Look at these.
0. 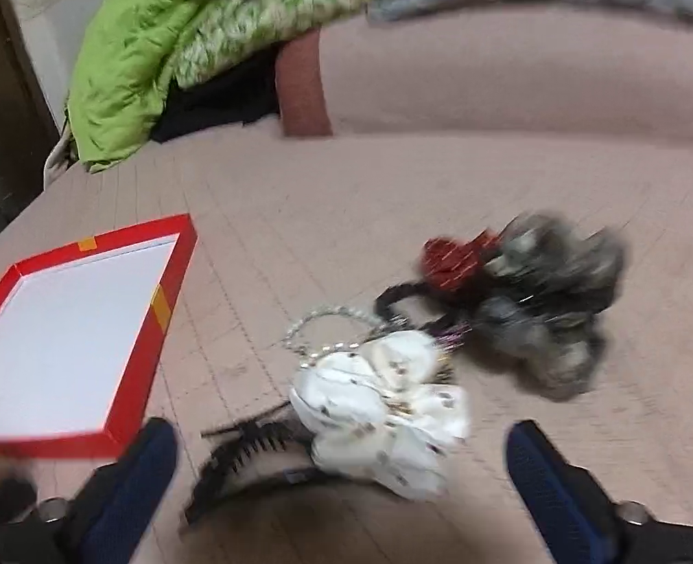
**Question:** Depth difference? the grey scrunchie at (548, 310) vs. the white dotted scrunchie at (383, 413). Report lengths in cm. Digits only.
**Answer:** 5.0

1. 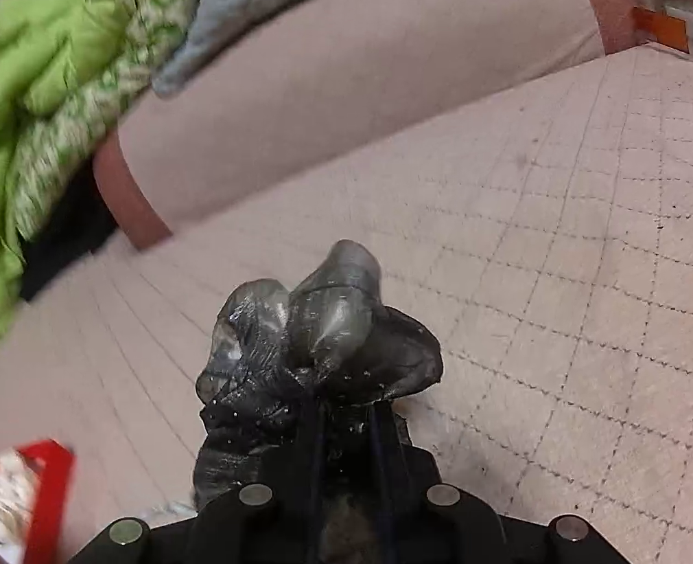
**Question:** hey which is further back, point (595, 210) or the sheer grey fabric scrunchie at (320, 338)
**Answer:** point (595, 210)

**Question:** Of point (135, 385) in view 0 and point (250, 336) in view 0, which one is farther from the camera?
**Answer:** point (250, 336) in view 0

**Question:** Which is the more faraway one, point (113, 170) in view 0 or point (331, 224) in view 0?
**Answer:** point (113, 170) in view 0

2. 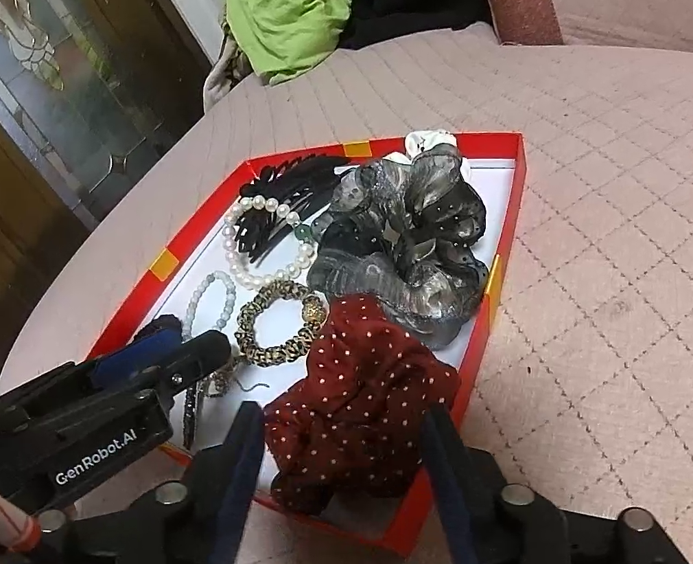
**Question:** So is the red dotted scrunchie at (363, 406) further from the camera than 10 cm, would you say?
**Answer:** yes

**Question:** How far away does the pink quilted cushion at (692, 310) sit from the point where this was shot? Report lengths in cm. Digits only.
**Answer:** 16.0

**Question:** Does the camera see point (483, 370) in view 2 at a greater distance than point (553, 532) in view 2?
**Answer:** yes

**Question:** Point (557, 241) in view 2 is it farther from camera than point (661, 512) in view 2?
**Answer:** yes

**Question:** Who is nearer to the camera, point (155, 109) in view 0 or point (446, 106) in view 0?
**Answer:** point (446, 106) in view 0

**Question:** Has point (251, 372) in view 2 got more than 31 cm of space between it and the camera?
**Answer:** no

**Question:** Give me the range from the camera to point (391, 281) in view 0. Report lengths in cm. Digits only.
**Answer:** 32.3

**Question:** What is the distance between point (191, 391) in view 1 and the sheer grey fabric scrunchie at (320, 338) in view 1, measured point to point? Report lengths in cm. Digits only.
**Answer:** 20.1

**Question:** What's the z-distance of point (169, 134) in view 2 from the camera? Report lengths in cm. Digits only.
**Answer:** 105.3

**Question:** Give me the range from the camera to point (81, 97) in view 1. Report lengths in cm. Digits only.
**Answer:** 46.1

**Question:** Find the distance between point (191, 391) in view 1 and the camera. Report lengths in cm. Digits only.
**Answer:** 28.3

